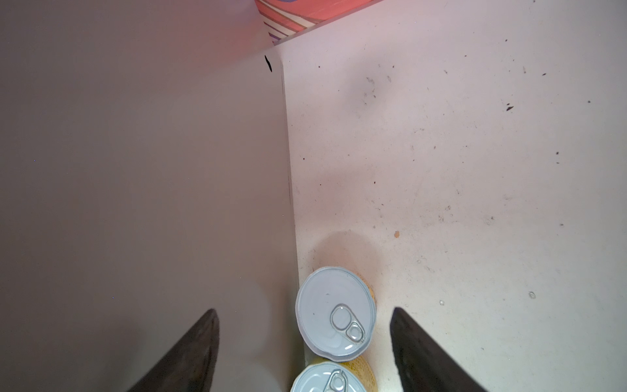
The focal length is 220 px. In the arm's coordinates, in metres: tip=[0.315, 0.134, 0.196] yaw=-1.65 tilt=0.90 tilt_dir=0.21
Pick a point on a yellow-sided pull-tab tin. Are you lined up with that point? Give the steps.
Yellow-sided pull-tab tin: at (334, 314)
Spot straight below the gripper: (343, 303)
Error right in the picture ~ -0.009 m
Error up in the picture ~ -0.008 m
Picture right, in the arm's axes = (cos(yaw), sin(yaw)) = (cos(-1.65), sin(-1.65)) = (-0.079, -0.997)
Picture up, in the arm's axes = (-sin(yaw), cos(yaw)) = (0.997, -0.079)
Move = error right * picture right + error up * picture up = -0.009 * (-0.079, -0.997) + (-0.008) * (0.997, -0.079) = (-0.007, 0.010) m
New position = tip + move = (0.315, 0.134) + (-0.007, 0.010) = (0.308, 0.144) m
Length of the move = sqrt((-0.007)**2 + 0.010**2) = 0.012 m
Lined up (within 0.02 m)? 0.012 < 0.02, so yes
